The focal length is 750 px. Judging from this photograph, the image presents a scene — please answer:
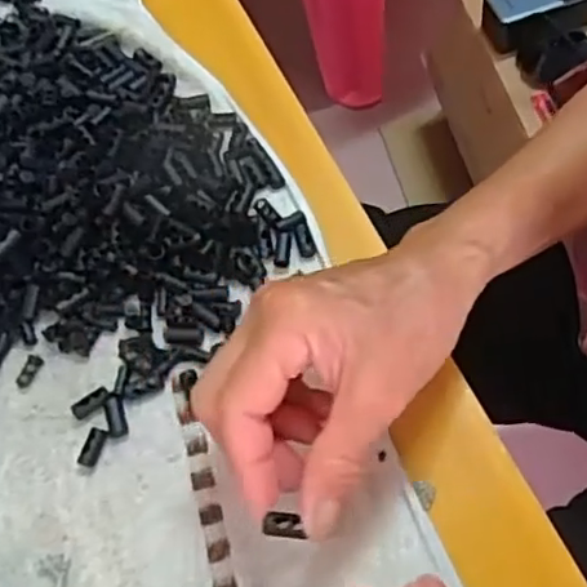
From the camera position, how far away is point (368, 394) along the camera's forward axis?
299mm

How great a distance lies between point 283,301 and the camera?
30.0 centimetres

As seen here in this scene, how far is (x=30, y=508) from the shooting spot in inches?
15.77

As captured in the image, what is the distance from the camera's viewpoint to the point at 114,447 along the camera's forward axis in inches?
15.97

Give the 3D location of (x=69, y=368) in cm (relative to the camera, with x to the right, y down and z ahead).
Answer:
(-11.4, 3.6, 42.8)

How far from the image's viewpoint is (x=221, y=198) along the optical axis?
439 mm

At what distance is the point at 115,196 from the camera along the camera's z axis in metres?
0.422

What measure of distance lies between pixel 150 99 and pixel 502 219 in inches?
9.77

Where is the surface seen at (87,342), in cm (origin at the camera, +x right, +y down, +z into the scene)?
(-10.5, 2.3, 42.6)

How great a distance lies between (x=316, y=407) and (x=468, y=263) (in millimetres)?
92

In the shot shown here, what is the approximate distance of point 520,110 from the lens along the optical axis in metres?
0.805

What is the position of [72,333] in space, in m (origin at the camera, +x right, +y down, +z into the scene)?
(-0.112, 0.018, 0.425)

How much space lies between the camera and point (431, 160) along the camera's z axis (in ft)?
3.320

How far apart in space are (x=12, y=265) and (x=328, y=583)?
0.231 metres

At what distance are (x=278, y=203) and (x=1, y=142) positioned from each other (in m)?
0.152

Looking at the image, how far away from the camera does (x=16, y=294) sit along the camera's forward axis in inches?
17.09

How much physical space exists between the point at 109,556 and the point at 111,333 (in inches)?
4.34

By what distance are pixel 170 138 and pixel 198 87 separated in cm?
5.4
